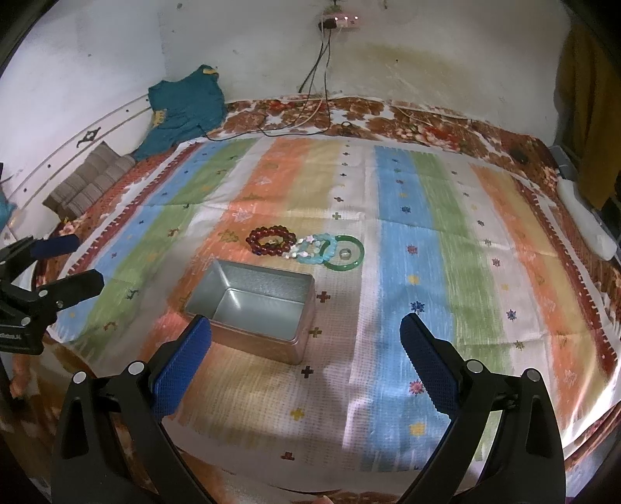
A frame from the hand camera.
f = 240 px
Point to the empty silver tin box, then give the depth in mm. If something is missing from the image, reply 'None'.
(252,306), 326 millimetres
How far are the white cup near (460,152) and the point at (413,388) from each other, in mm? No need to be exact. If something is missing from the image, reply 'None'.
None
